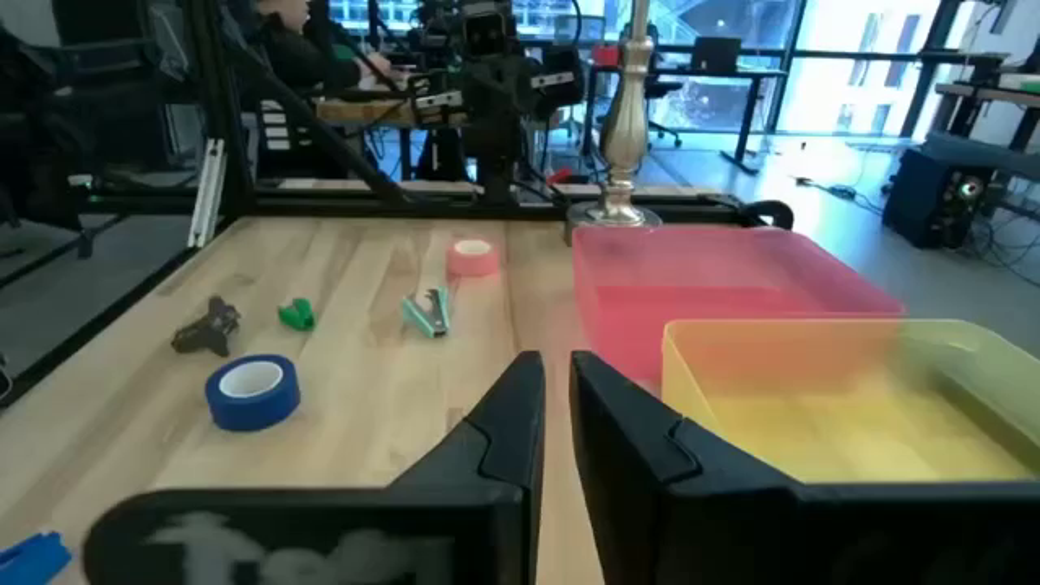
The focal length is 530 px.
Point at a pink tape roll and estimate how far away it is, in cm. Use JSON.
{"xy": [472, 252], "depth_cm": 60.7}
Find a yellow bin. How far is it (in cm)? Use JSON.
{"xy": [857, 400], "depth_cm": 42.0}
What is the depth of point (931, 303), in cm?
233.4
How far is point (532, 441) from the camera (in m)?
0.070
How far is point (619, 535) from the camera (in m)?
0.083
